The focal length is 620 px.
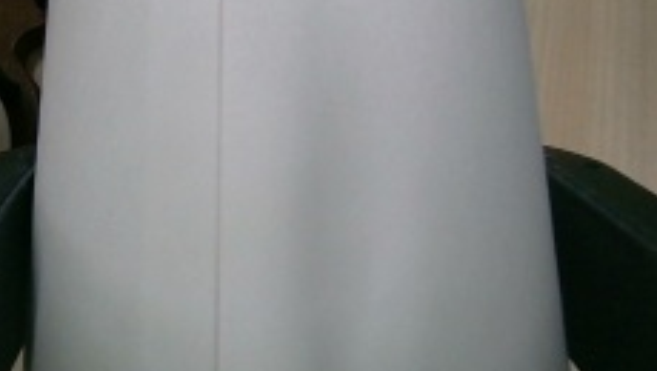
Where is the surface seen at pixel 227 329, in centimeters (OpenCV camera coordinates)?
(-1.0, 1.4, 6.2)

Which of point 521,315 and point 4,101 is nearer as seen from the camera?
point 521,315

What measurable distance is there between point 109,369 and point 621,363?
0.06 meters

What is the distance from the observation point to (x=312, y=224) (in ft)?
0.21

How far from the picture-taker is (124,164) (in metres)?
0.06

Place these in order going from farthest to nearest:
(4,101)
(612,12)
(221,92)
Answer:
(612,12) > (4,101) > (221,92)

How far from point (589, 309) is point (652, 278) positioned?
0.01 metres

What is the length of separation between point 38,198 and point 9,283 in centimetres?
1.1

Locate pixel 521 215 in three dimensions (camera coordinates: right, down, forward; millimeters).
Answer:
(21, 3, 74)

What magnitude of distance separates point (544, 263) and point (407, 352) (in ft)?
0.07

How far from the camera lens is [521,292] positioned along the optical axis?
7.4cm

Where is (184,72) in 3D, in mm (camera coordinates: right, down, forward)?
(-15, -12, 63)

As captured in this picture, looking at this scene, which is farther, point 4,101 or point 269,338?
point 4,101

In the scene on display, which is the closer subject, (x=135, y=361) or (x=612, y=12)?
(x=135, y=361)

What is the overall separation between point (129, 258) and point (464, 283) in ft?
0.12

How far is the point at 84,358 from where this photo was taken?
0.07 metres

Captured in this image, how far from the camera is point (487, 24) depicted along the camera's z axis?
7.3 cm

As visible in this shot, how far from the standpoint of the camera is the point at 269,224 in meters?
0.06

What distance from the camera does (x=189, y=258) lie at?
0.205 feet

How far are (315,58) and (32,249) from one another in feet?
0.14

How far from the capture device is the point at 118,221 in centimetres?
6.4

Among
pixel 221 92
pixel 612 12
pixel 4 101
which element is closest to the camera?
pixel 221 92

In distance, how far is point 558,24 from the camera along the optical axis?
0.680 feet
